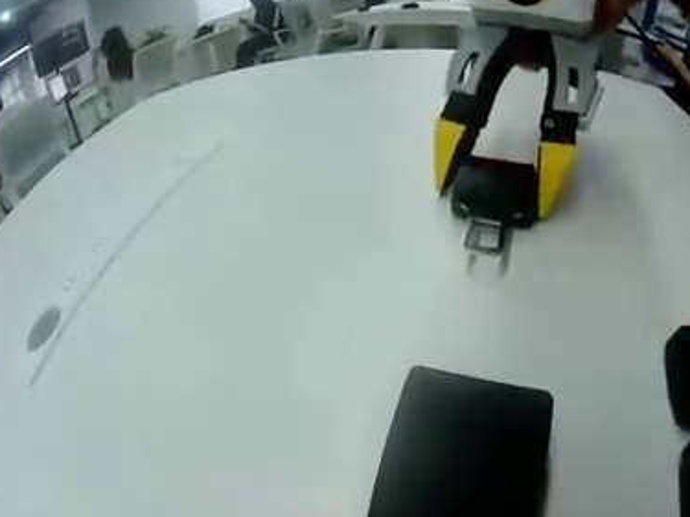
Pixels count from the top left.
**Question:** Estimate the true distance between the point at column 652, row 197 and the point at column 219, row 438.
a) 19.0 in b) 12.9 in
**Answer:** b

**Question:** Distance of the point at column 151, row 409 from the lens?
a) 11.9 in b) 6.7 in
**Answer:** b

**Question:** Tell me the distance between the point at column 514, row 135 and the point at column 151, row 409.
a) 7.3 in b) 25.3 in c) 13.6 in
**Answer:** c

**Question:** Find the distance between the point at column 611, row 403 and the camera.
a) 5.0 in b) 7.2 in
**Answer:** a

**Question:** From where the camera stands, is the point at column 219, row 438 or the point at column 514, row 135 closer?
a) the point at column 514, row 135 b) the point at column 219, row 438
**Answer:** b

**Question:** When you look at this picture and think about how far things are from the camera, which would you say is nearer, the point at column 232, row 111 or the point at column 403, row 501?
a) the point at column 403, row 501 b) the point at column 232, row 111
**Answer:** a

